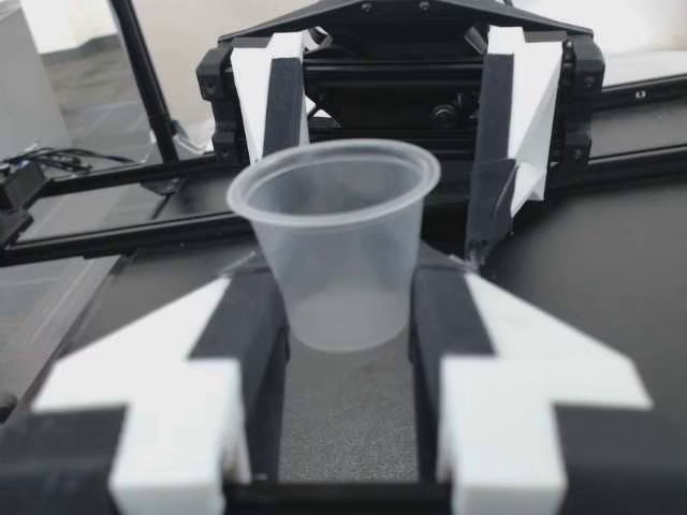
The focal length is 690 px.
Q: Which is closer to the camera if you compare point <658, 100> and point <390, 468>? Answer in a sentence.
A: Point <390, 468> is closer to the camera.
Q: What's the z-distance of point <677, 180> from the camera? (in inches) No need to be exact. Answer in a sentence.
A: That's 23 inches.
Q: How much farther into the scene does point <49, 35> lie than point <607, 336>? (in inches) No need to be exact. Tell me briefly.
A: Something like 139 inches.
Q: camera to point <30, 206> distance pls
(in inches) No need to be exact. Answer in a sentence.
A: I'd estimate 32 inches.
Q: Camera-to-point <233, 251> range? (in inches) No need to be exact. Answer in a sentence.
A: I'd estimate 25 inches.
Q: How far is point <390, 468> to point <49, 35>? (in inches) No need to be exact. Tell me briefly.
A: Straight line: 166 inches.
